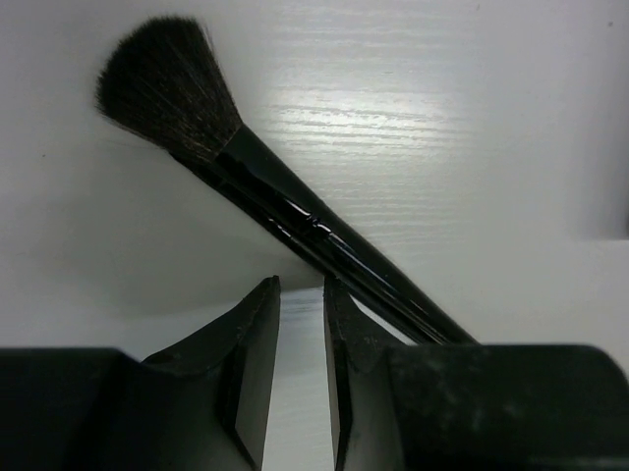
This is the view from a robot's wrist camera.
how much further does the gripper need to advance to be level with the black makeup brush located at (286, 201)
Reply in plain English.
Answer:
Estimated 1.5cm.
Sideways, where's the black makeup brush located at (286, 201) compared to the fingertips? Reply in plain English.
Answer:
Something like 0.4cm to the left.
